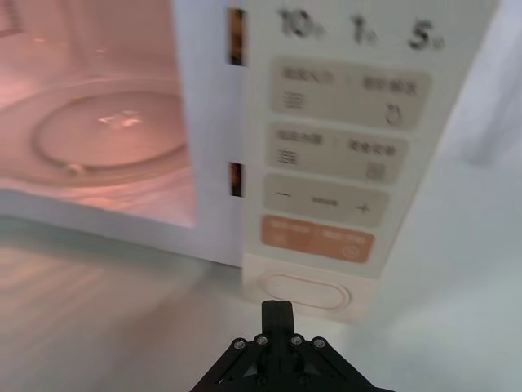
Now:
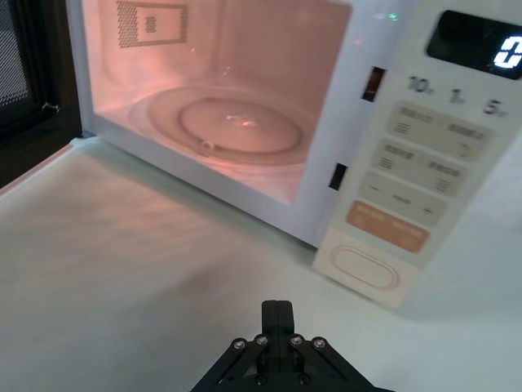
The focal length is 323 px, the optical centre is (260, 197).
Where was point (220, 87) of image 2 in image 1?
[93, 81]
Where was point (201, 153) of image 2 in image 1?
[65, 184]
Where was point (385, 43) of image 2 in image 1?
out of view
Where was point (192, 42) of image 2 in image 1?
[32, 29]
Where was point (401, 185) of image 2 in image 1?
[319, 183]
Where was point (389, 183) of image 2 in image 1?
[301, 183]
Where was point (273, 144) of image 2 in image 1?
[166, 142]
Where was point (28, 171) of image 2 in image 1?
out of view
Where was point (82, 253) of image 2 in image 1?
out of view
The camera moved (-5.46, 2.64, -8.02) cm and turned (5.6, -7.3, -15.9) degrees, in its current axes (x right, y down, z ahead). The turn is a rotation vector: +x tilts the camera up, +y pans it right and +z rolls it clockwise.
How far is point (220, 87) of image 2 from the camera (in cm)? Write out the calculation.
In image 1: (93, 81)
Lens distortion: small
Without the rotation = (93, 81) rotated by (-5.6, 7.3, 15.9) degrees = (176, 88)
Disparity in x = 176 - 220 = -44 px
Pixels from centre = 176 - 260 = -84 px
Depth = (focal length · move right - pixels from centre · move ahead) / disparity = (323 · (-5.46) - (-84) · (-8.02)) / (-44) = (-1763.58 - 673.68) / (-44) = -2437.26 / (-44) = 55.4 cm
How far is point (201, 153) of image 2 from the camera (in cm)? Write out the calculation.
In image 1: (65, 184)
Lens distortion: small
Without the rotation = (65, 184) rotated by (-5.6, 7.3, 15.9) degrees = (124, 171)
Disparity in x = 124 - 201 = -77 px
Pixels from centre = 124 - 260 = -136 px
Depth = (focal length · move right - pixels from centre · move ahead) / disparity = (323 · (-5.46) - (-136) · (-8.02)) / (-77) = (-1763.58 - 1090.72) / (-77) = -2854.3 / (-77) = 37.1 cm
